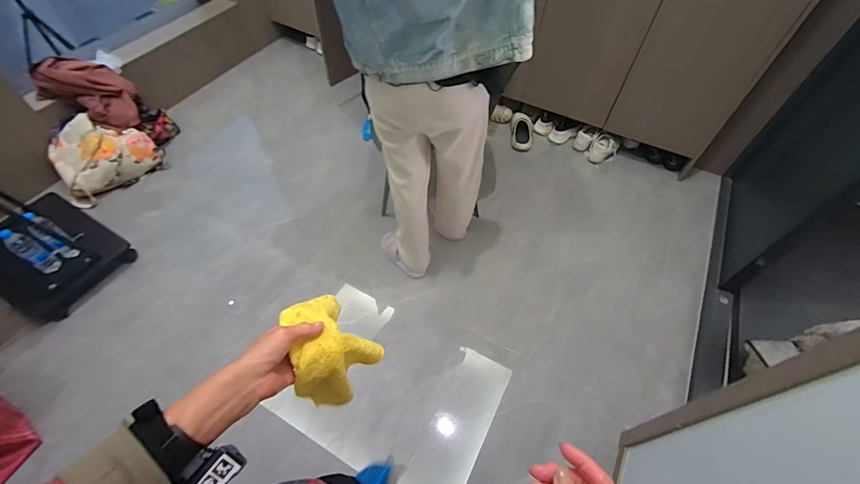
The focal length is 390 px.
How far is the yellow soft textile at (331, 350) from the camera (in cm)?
59.2
